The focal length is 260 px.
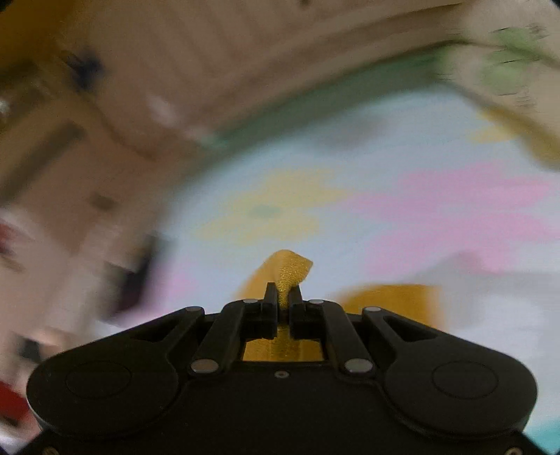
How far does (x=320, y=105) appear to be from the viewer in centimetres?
84.9

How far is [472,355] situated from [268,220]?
0.493 meters

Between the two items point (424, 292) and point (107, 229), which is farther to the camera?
point (107, 229)

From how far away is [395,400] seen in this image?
0.043 meters

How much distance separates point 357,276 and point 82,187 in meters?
1.209

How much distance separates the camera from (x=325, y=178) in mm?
532

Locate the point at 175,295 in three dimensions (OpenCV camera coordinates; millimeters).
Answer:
(-235, 139, 523)

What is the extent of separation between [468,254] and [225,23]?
3.525 feet

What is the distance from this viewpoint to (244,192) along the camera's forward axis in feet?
2.215

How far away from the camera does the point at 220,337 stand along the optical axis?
7.0 centimetres

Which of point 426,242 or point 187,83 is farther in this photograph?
point 187,83

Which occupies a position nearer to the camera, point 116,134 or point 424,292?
point 424,292

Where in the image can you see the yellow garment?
(290, 271)

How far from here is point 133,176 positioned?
3.845 ft

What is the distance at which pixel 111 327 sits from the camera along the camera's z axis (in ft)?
1.884

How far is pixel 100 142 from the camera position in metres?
1.054

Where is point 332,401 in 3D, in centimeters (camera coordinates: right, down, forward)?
(1.0, 3.5, 4.6)

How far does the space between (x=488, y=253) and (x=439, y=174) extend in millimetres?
176
